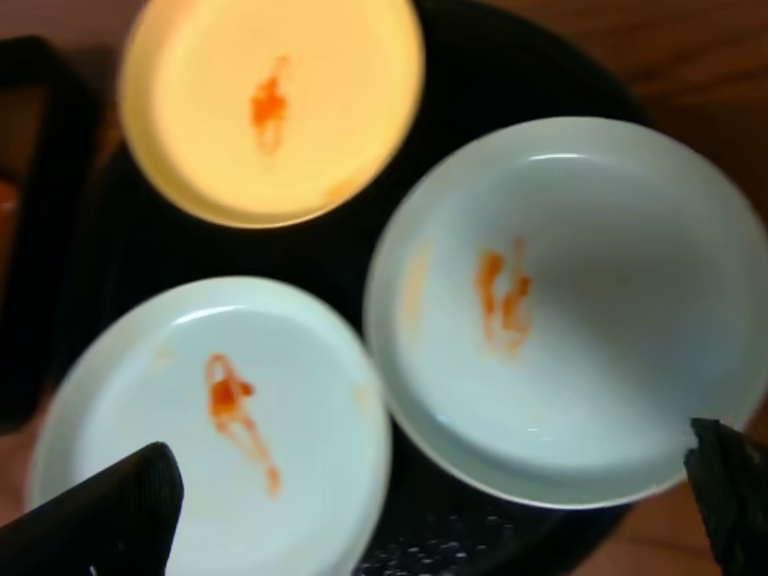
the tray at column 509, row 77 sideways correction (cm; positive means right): 5
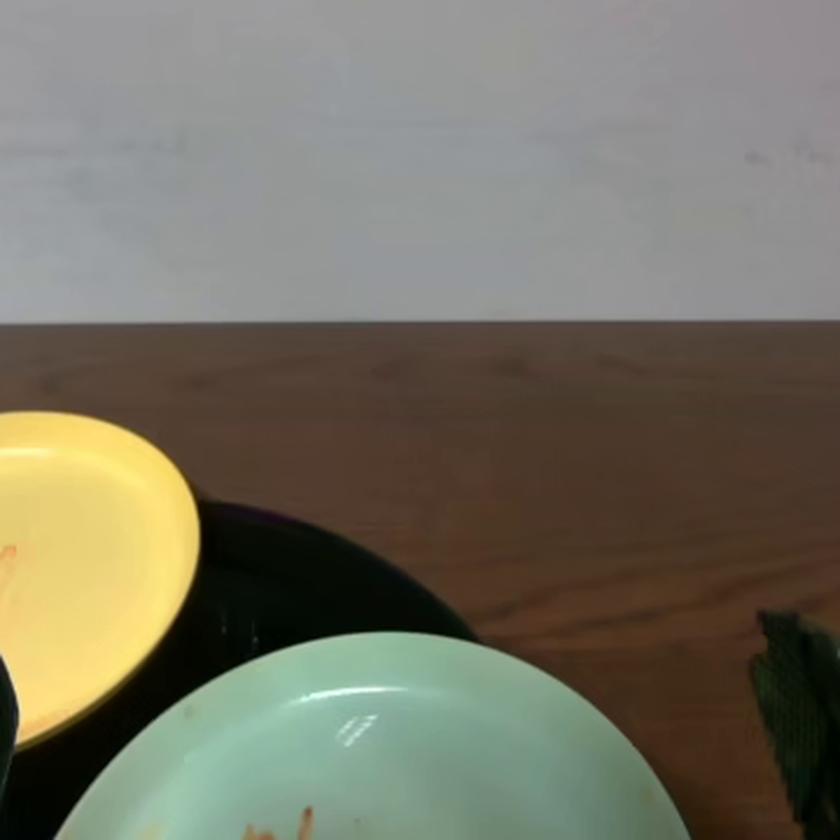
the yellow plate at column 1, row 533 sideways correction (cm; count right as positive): -17
